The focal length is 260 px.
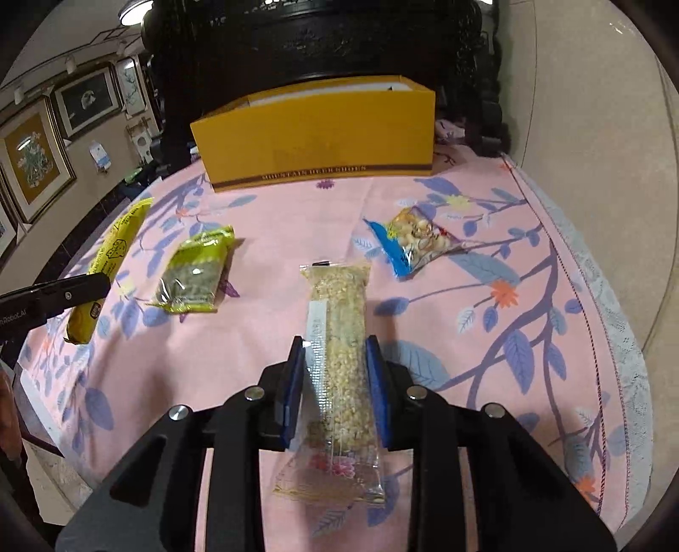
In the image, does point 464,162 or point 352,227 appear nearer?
point 352,227

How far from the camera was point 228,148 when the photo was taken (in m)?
0.304

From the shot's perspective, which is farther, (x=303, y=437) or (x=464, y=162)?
(x=464, y=162)

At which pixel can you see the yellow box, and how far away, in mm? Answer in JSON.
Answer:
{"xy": [322, 136], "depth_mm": 291}

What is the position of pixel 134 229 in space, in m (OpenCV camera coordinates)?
(-0.164, -0.039, 0.162)

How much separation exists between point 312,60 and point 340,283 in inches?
22.36

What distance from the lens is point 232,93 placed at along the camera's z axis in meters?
0.490

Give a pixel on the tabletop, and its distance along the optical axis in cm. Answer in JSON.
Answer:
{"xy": [276, 212], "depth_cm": 29.7}

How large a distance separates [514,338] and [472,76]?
1.512ft

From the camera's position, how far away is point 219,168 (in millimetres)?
328

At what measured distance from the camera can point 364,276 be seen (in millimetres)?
148

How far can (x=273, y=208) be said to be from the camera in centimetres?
30.4

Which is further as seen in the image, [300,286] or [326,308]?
[300,286]

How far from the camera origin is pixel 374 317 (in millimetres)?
185

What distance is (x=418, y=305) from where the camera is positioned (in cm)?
18.8

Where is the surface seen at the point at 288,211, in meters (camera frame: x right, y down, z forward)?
(-0.056, -0.078, 0.295)

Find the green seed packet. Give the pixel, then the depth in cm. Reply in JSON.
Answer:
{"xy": [193, 271], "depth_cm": 21.8}

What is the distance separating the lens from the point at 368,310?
0.623 ft

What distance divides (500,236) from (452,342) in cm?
14.1

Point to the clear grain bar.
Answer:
[341,339]

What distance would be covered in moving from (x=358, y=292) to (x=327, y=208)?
6.80 inches
